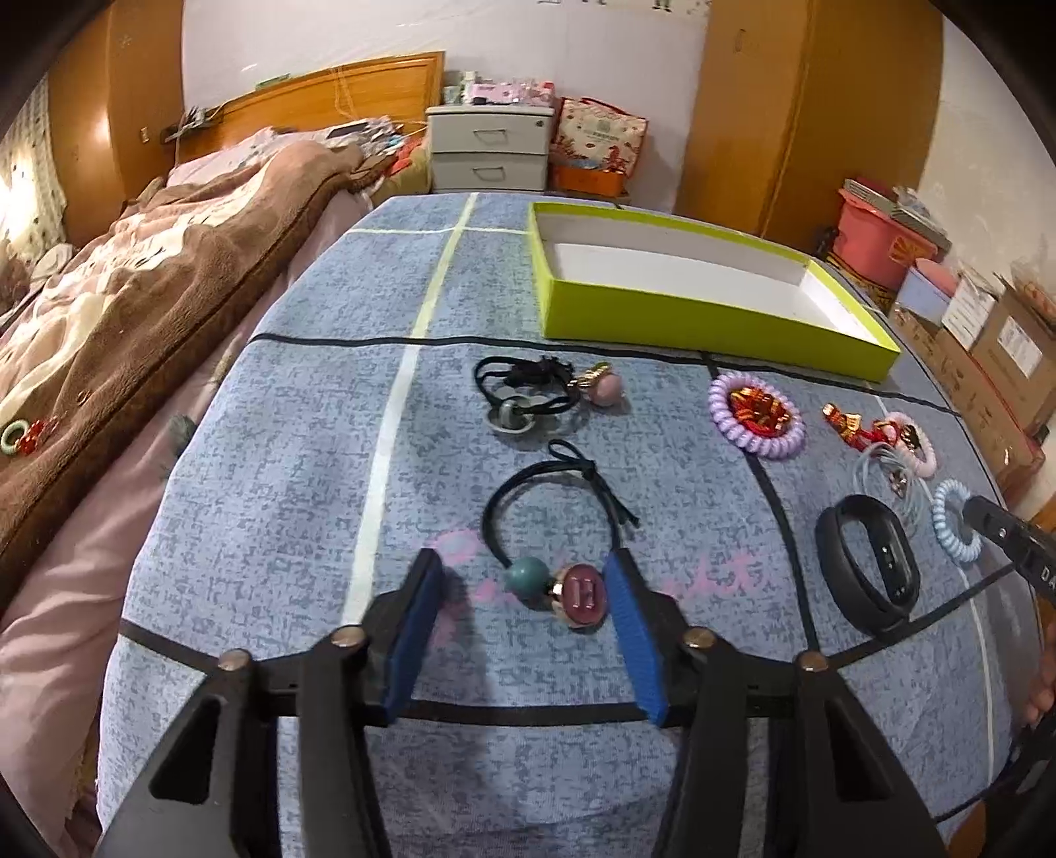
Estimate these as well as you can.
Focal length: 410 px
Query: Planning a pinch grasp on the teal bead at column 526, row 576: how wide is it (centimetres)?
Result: around 1.3 cm
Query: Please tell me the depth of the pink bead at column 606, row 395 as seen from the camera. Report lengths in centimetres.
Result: around 16.5 cm
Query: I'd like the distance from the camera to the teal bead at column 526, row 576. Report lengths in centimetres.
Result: around 11.6 cm
